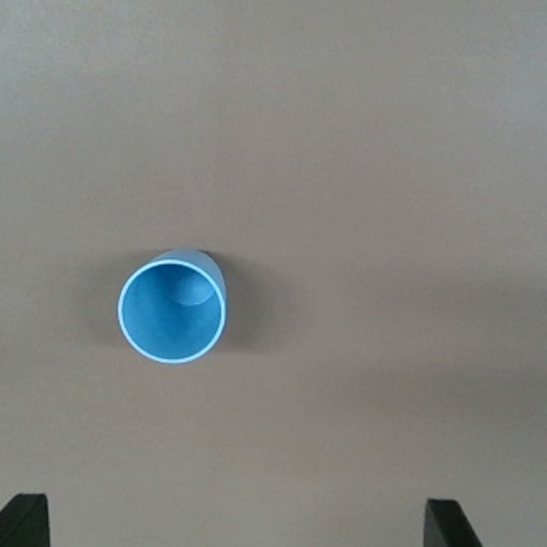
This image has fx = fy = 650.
so is the light-blue cup near column 172, row 301 left of the tool tip or what
Answer in JSON.
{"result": true}
How far forward until the jaws are level with the light-blue cup near column 172, row 301 in cm? Answer in JSON.
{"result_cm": 40.4}
